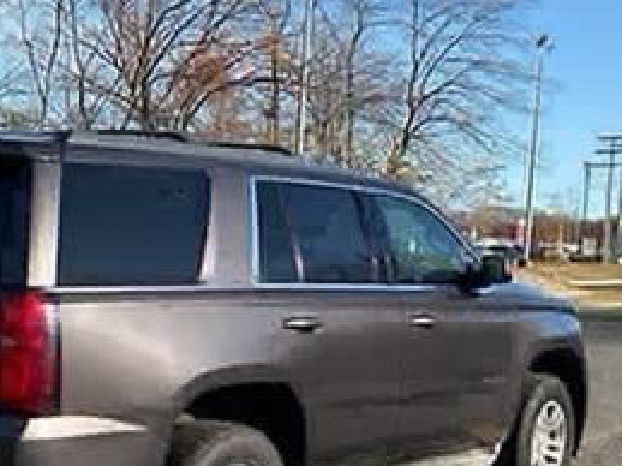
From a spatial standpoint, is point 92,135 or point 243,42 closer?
point 92,135

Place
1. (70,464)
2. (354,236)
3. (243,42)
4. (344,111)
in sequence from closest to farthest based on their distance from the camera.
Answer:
1. (70,464)
2. (354,236)
3. (243,42)
4. (344,111)

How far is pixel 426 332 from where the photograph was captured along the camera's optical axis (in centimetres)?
523

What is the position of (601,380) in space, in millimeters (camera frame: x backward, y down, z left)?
(-12436, 1703, -3341)

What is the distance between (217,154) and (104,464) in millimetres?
1432

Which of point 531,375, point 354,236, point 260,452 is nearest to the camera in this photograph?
point 260,452

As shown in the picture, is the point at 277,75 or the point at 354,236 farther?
the point at 277,75

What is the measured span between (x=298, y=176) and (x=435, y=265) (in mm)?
1086

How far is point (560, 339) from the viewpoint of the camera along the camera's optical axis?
20.9ft

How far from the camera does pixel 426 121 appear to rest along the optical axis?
45852 millimetres

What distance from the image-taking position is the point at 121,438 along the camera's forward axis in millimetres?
3696

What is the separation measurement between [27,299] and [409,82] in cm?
4200

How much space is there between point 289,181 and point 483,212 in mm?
49493

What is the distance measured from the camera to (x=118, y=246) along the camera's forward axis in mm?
3891

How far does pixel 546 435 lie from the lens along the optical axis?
6.33 meters

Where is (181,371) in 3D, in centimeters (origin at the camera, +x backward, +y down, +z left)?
(-391, 50, 47)

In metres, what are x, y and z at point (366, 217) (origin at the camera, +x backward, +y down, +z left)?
(-5.23, -0.07, -0.26)

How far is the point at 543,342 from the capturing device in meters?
6.20

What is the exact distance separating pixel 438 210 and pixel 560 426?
1.63 metres

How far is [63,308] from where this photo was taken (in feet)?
11.7

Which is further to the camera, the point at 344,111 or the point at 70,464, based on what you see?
the point at 344,111

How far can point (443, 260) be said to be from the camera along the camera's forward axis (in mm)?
5673

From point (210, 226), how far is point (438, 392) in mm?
1676
